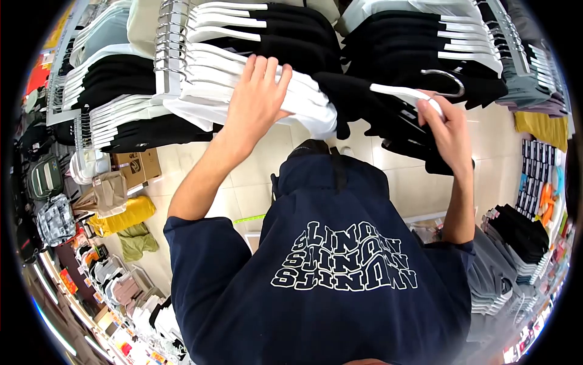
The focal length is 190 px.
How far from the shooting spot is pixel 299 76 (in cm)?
31.2

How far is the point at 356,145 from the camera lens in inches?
52.69

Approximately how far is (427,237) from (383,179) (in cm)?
141.8

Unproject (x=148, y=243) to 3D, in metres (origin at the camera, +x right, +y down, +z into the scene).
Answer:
(-2.459, 1.017, 2.286)

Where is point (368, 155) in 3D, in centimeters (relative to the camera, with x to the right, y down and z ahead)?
(54.9, -20.0, 133.8)

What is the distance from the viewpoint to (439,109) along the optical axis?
0.609ft

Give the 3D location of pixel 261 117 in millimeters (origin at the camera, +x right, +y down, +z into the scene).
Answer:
(-48, -90, 249)

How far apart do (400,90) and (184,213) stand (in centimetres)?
39.0

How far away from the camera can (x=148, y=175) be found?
1602 mm

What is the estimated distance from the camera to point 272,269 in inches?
9.42

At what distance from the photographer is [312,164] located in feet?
1.56

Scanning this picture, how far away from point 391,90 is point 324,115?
5.79 inches

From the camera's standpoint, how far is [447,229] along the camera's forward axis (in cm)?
28.9

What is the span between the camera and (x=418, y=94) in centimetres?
19.0

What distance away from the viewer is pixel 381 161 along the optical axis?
1.34 meters
